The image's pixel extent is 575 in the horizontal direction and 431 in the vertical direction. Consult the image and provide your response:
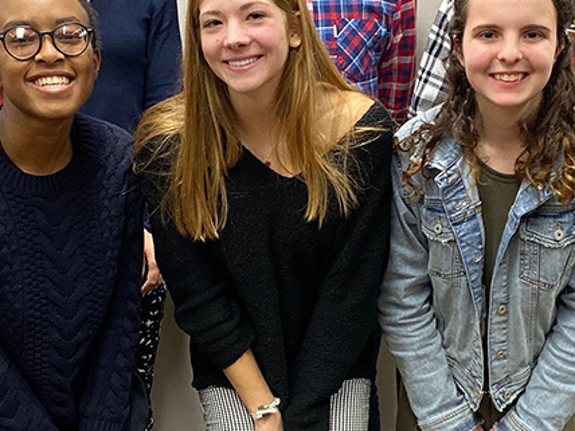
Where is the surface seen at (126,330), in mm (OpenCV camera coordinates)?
(-287, 206, 1771)

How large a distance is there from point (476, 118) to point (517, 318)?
1.20 feet

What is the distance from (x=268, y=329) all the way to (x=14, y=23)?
0.70 metres

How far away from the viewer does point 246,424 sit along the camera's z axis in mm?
1830

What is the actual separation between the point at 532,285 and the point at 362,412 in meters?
0.39

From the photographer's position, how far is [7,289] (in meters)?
1.67

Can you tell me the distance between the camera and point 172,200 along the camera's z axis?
1.77 m

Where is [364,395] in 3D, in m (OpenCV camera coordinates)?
(0.14, 0.34, 1.89)

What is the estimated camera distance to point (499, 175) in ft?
5.92

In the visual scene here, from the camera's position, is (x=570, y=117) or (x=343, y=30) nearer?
(x=570, y=117)

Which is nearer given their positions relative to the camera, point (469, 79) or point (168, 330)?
point (469, 79)

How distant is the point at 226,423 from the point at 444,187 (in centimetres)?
58

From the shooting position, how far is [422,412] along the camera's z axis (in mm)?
1839

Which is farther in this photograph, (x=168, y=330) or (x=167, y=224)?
(x=168, y=330)

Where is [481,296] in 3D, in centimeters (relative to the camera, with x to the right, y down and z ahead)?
(34, 14, 181)

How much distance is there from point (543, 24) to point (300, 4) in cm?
42

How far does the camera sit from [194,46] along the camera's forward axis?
1.78 m

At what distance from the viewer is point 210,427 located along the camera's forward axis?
1870 millimetres

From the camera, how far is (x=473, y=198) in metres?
1.77

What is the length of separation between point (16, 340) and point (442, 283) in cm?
76

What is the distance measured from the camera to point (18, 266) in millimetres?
1669
